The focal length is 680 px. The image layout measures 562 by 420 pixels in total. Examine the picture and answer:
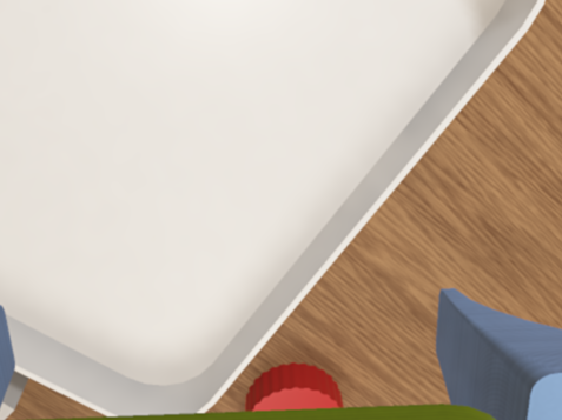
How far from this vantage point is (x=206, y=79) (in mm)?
321

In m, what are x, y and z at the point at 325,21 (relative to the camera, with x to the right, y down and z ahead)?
(0.021, -0.087, 0.313)

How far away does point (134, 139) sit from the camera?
1.089 feet

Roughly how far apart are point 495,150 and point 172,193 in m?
0.165

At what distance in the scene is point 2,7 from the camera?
0.303 m

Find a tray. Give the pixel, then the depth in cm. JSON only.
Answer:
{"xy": [179, 117], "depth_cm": 32.8}

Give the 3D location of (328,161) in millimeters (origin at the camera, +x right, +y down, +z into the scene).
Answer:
(24, -24, 342)

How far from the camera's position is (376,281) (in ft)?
1.233

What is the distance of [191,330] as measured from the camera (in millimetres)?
379

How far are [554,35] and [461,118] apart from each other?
57mm

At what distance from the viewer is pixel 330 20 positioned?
31.3cm

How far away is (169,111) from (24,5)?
79mm

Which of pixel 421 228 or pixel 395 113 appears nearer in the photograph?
pixel 395 113

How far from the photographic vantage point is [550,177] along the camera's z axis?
0.354 m

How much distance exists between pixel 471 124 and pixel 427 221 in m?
0.057

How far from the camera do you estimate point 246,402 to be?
396 mm
